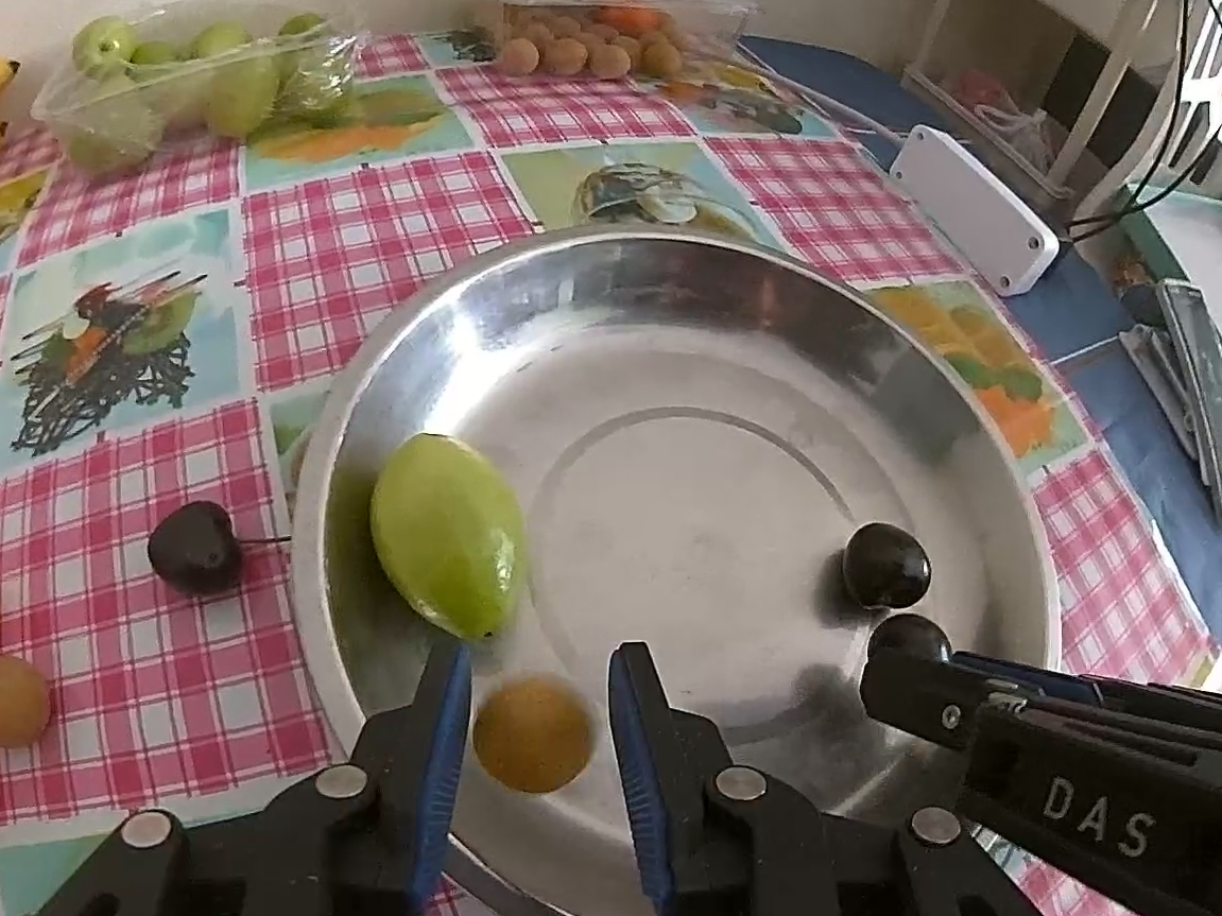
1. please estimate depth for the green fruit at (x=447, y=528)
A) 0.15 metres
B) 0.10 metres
A) 0.15 metres
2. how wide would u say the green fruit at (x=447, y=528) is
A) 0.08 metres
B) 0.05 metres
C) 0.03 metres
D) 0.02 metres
B) 0.05 metres
